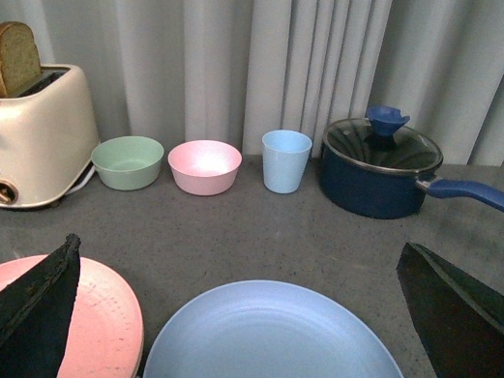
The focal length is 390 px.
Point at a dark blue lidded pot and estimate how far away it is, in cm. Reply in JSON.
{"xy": [378, 173], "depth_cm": 52.6}
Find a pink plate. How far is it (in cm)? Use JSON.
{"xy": [103, 318], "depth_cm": 39.8}
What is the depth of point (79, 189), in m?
0.623
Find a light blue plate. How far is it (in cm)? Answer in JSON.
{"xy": [272, 341], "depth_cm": 38.4}
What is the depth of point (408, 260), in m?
0.096
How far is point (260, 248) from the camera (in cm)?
51.0
